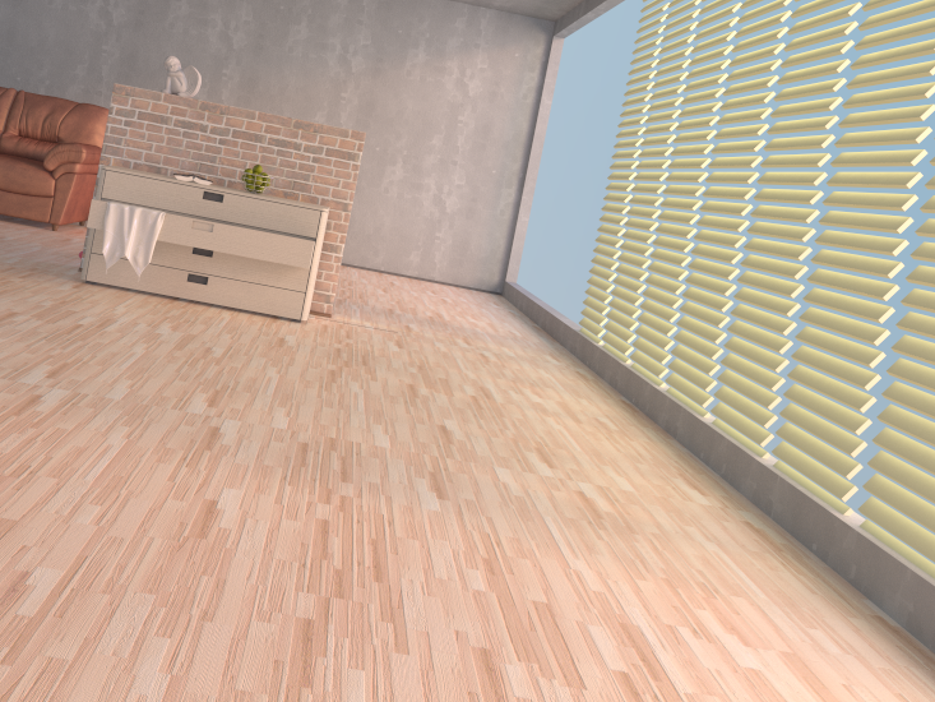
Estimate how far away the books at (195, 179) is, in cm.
599.8
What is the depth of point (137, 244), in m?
5.575
